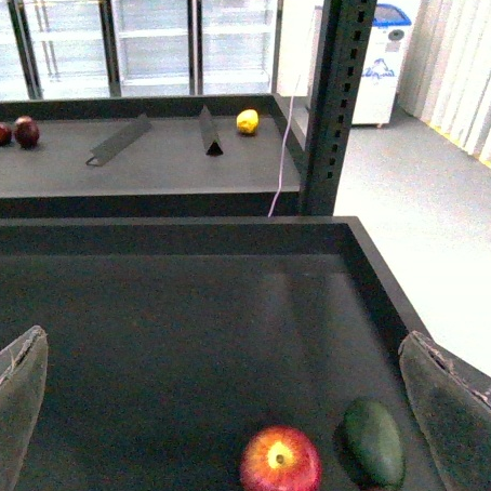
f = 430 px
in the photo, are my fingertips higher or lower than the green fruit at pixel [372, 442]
higher
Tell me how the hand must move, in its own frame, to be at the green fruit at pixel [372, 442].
18.7 cm right, 33.6 cm down, 21.4 cm forward
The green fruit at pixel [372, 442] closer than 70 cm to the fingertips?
yes
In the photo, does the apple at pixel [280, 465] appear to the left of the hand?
no
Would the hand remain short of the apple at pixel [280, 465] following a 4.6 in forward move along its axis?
yes
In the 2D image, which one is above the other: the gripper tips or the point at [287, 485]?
the gripper tips
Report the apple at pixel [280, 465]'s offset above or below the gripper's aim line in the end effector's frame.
31.9 cm down
